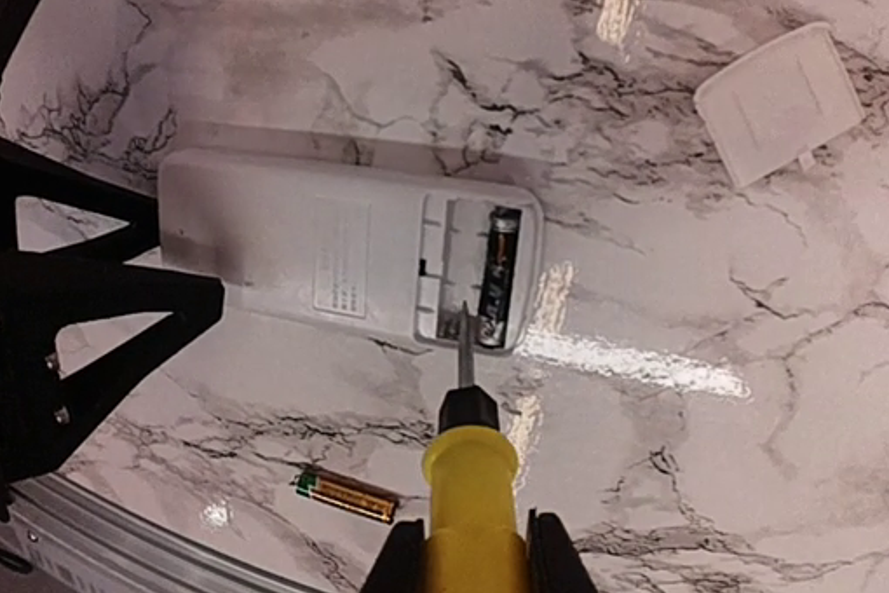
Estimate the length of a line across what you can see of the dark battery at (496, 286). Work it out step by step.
True size ≈ 4.4 cm
Edge pixels: (488, 347), (507, 207)
Size in pixels = √((507 − 488)² + (347 − 207)²) = 141 px
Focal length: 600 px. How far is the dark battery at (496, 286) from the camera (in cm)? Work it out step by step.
Distance = focal length × true size / size in pixels = 600 × 4.4 / 141 = 18.7 cm
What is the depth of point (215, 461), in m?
0.247
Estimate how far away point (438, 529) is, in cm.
9.0
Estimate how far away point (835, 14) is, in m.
0.149
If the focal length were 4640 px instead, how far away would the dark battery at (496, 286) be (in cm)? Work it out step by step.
Distance = focal length × true size / size in pixels = 4640 × 4.4 / 141 = 144.8 cm
